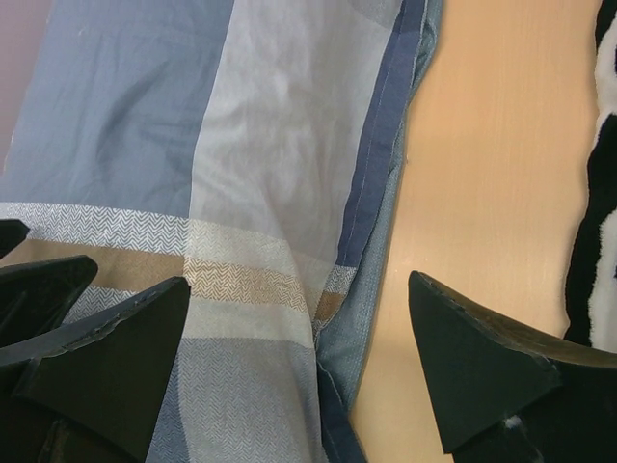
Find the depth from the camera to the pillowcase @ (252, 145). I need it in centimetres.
The pillowcase @ (252, 145) sits about 26.9 centimetres away.
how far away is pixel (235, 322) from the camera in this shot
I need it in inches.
Its depth is about 10.4 inches.
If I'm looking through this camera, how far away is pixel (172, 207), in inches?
Estimated at 9.8 inches.
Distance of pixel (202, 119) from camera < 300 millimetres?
Yes.
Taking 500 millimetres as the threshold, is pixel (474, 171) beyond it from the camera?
No.
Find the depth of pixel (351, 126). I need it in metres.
Pixel (351, 126) sits about 0.340 metres away.
